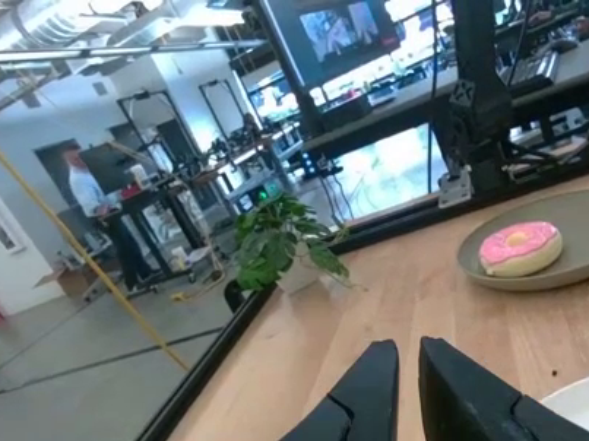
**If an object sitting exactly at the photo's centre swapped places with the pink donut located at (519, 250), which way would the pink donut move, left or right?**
left

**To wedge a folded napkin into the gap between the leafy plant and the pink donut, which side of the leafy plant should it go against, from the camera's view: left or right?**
right

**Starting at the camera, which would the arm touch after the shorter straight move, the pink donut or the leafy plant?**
the pink donut

